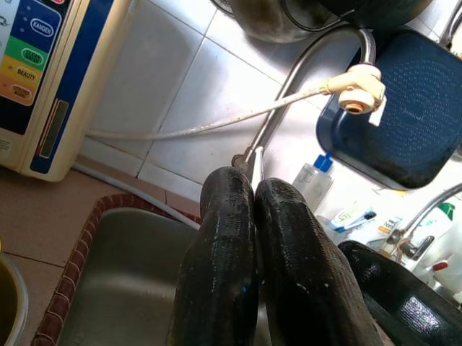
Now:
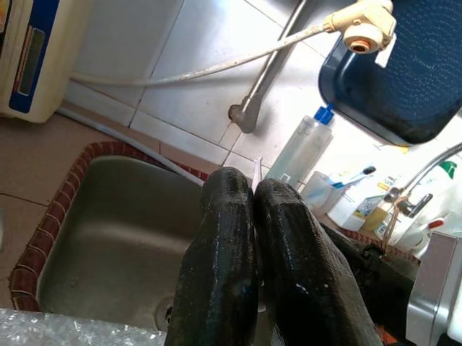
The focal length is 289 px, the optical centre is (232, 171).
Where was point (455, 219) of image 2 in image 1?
[459, 260]
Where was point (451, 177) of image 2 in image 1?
[450, 219]
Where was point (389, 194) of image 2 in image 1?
[391, 236]
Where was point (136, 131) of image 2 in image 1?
[143, 182]
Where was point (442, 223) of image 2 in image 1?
[446, 265]
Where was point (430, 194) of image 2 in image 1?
[431, 236]
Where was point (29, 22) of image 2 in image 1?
[55, 96]
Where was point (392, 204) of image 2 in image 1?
[394, 246]
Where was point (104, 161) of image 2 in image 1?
[113, 215]
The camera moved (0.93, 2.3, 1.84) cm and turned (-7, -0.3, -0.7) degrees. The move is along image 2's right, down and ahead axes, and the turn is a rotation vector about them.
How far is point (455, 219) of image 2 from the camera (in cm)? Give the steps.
In image 1: (459, 260)
Lens distortion: small
Corrected for the turn = (459, 260) rotated by (7, 0.3, 0.7) degrees = (454, 226)
Parallax in y = 226 - 219 = 7 px, too small to triangulate
Depth by eye ≈ 74.9 cm
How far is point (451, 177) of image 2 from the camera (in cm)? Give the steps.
In image 1: (450, 219)
Lens distortion: small
Corrected for the turn = (450, 219) rotated by (7, 0.3, 0.7) degrees = (449, 186)
Parallax in y = 186 - 177 = 9 px, too small to triangulate
Depth by eye ≈ 66.7 cm
